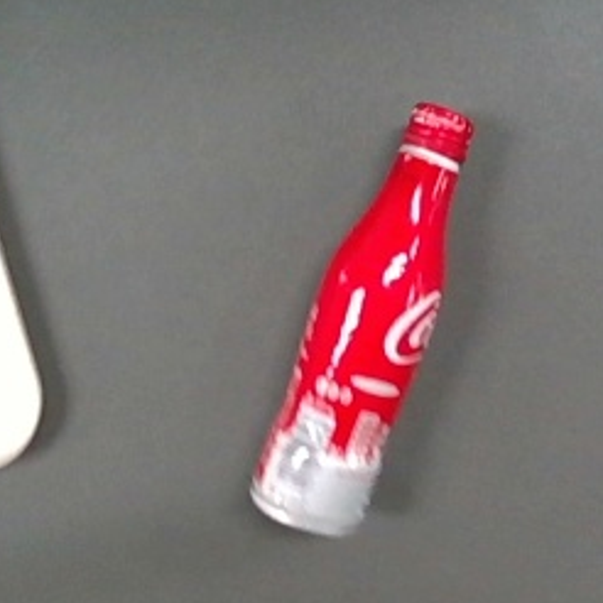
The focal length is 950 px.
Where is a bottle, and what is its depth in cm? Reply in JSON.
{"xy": [368, 327], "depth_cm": 39.0}
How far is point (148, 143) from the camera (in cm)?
42.7
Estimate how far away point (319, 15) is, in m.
0.414
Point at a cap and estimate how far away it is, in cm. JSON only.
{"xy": [439, 131], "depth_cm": 38.8}
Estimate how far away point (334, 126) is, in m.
0.424
